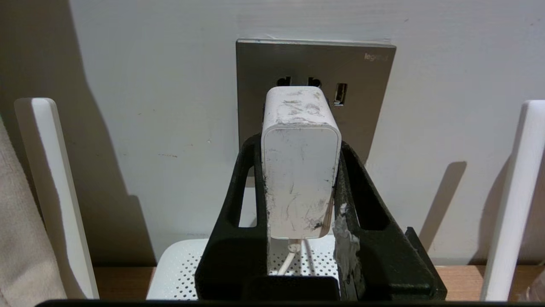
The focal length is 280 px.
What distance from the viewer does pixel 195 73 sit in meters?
0.162

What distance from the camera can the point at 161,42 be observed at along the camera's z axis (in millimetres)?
153

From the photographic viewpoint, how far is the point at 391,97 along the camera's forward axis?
173 millimetres

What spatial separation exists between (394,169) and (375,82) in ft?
0.231

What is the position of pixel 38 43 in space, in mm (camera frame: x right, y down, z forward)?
(-130, -63, 153)

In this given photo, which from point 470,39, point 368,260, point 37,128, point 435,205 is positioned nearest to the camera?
point 368,260

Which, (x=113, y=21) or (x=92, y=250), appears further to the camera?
(x=92, y=250)

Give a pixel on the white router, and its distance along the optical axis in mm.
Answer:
(179, 272), 201 mm

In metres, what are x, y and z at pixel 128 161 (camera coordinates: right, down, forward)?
(-0.099, 0.003, 0.191)

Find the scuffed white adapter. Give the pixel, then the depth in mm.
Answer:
[300,170], 109 mm

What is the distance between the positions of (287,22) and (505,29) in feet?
0.402

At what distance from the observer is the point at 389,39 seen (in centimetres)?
15.6

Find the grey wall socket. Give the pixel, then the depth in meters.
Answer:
(366,85), 0.162 meters

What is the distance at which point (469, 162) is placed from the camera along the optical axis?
0.654 ft

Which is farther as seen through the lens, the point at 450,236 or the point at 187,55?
the point at 450,236

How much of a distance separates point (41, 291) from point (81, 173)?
0.311 ft

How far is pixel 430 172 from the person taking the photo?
0.663 feet

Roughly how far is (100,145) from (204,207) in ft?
0.272

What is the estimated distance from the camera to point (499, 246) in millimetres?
144

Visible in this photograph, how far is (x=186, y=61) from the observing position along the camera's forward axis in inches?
6.24
